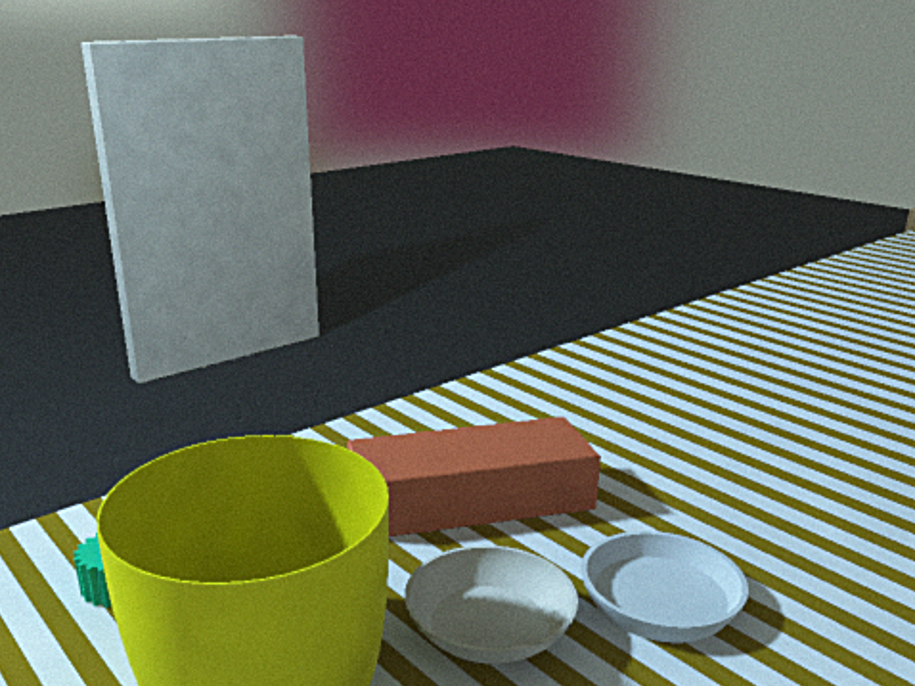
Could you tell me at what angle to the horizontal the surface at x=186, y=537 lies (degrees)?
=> 86°
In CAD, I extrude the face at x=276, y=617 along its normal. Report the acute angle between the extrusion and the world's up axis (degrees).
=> 89°
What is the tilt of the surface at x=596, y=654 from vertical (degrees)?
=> 90°
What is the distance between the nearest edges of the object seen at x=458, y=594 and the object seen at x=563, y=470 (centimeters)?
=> 5.2 cm
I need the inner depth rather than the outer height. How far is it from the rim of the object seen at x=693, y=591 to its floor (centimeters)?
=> 1.2 cm
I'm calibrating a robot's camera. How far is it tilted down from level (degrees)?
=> 21°
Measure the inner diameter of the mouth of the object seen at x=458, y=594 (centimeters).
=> 8.0 cm
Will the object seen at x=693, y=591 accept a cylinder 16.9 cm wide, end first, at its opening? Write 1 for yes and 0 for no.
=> 0
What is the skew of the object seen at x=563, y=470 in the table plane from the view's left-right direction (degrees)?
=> 16°
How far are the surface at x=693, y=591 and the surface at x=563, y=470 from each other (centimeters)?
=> 10.4 cm
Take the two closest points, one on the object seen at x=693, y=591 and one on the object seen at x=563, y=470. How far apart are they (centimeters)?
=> 4.9 cm
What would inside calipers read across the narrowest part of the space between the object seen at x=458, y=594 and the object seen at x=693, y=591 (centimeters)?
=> 1.2 cm
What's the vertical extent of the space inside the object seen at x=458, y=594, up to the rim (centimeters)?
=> 1.7 cm
